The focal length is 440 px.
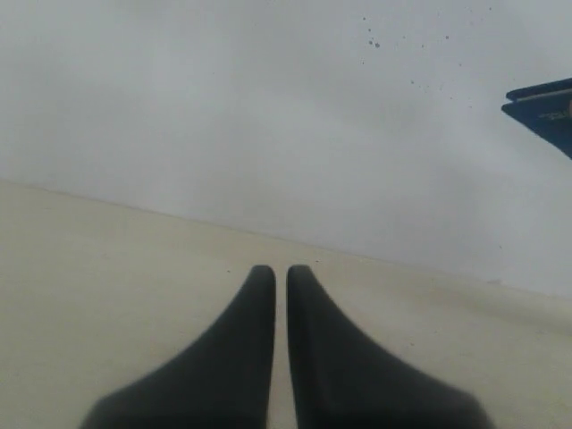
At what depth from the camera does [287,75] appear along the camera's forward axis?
61.0 cm

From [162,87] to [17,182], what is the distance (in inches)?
11.32

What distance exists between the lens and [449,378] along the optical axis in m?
0.49

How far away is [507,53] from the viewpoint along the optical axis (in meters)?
0.59

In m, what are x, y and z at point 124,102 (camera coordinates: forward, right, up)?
(0.637, -0.230, 0.133)

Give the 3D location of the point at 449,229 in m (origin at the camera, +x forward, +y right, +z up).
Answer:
(0.691, 0.258, -0.054)

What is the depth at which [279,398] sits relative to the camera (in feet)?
0.33

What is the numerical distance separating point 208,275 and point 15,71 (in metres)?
0.40

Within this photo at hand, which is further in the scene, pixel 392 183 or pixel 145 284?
pixel 392 183

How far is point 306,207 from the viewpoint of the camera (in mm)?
689

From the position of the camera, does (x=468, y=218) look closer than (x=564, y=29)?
No

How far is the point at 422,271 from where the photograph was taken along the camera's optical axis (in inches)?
28.32

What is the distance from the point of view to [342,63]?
1.975 feet

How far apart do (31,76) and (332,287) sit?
0.52m

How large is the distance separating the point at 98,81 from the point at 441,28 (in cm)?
47.4

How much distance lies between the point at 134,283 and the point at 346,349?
0.49 m

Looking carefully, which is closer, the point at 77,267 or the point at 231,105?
the point at 77,267

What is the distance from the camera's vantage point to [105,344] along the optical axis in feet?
1.37

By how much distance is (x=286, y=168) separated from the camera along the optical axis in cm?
66.6

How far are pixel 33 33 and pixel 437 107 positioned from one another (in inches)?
22.15

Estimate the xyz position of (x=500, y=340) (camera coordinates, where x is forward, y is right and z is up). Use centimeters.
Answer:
(58.4, 28.5, -19.2)
